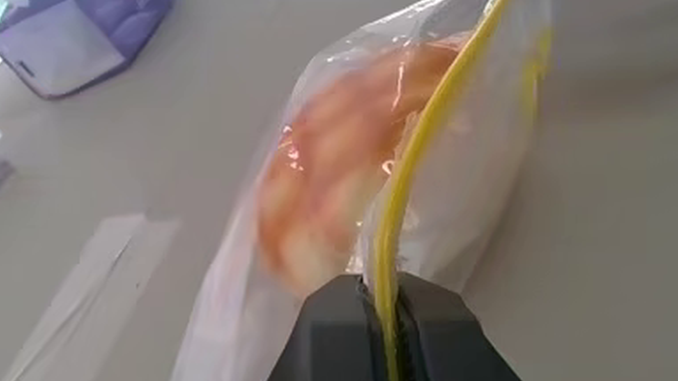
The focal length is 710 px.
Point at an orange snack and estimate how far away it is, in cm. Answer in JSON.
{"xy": [328, 169], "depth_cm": 19.5}
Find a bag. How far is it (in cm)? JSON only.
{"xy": [296, 234], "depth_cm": 19.4}
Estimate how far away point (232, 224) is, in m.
0.278
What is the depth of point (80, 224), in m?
0.356
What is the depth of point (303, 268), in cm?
19.2
